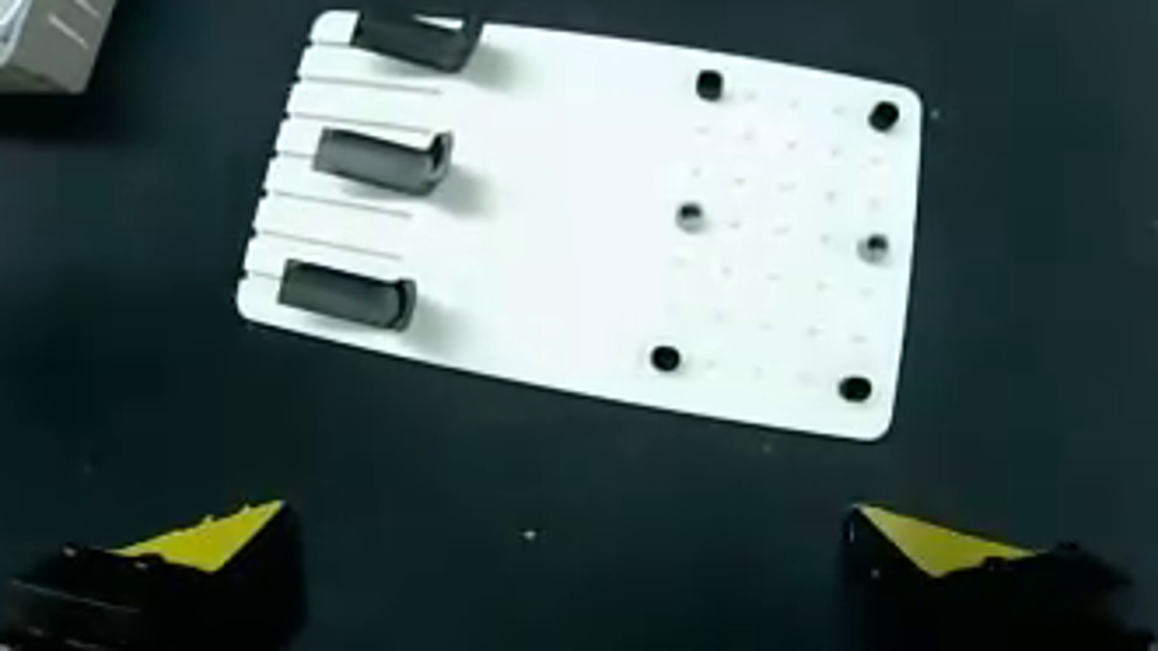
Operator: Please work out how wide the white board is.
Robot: 0.159 m
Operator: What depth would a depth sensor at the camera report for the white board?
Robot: 0.314 m
